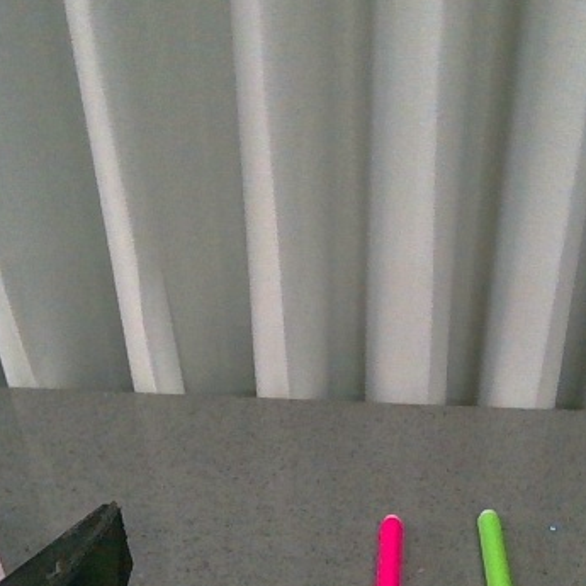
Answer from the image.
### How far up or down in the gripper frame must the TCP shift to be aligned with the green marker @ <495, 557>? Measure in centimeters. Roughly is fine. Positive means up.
-26

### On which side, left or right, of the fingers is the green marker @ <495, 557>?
right

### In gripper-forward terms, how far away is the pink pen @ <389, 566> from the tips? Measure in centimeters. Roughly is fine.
25

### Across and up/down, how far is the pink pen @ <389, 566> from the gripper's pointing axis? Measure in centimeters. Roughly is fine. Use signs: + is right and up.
(2, -26)

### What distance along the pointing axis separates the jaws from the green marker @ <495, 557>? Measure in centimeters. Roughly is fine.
25

